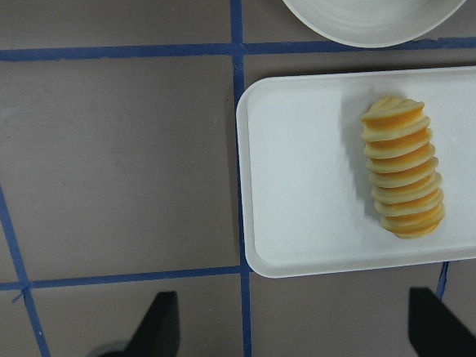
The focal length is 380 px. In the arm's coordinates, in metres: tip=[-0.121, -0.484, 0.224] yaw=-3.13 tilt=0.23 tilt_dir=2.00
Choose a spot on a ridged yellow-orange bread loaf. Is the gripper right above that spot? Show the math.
Ridged yellow-orange bread loaf: at (402, 164)
Where the gripper would land: (253, 148)
Offset right in the picture ≈ 0.134 m
Offset up in the picture ≈ -0.010 m
Picture right, in the arm's axes = (cos(yaw), sin(yaw)) = (cos(-3.13), sin(-3.13)) = (-1.000, -0.012)
Picture up, in the arm's axes = (-sin(yaw), cos(yaw)) = (0.012, -1.000)
Move = offset right × picture right + offset up × picture up = 0.134 × (-1.000, -0.012) + (-0.010) × (0.012, -1.000) = (-0.134, 0.008) m
New position = tip + move = (-0.121, -0.484) + (-0.134, 0.008) = (-0.255, -0.476) m
Distance to move = √((-0.134)² + 0.008²) = 0.134 m
Lined up (within 0.02 m)? 0.134 ≥ 0.02, so no
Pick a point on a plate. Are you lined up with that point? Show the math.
Plate: at (311, 218)
Where the gripper would land: (253, 148)
Offset right in the picture ≈ 0.061 m
Offset up in the picture ≈ -0.083 m
Picture right, in the arm's axes = (cos(yaw), sin(yaw)) = (cos(-3.13), sin(-3.13)) = (-1.000, -0.012)
Picture up, in the arm's axes = (-sin(yaw), cos(yaw)) = (0.012, -1.000)
Move = offset right × picture right + offset up × picture up = 0.061 × (-1.000, -0.012) + (-0.083) × (0.012, -1.000) = (-0.062, 0.082) m
New position = tip + move = (-0.121, -0.484) + (-0.062, 0.082) = (-0.183, -0.402) m
Distance to move = √((-0.062)² + 0.082²) = 0.103 m
Lined up (within 0.02 m)? 0.103 ≥ 0.02, so no
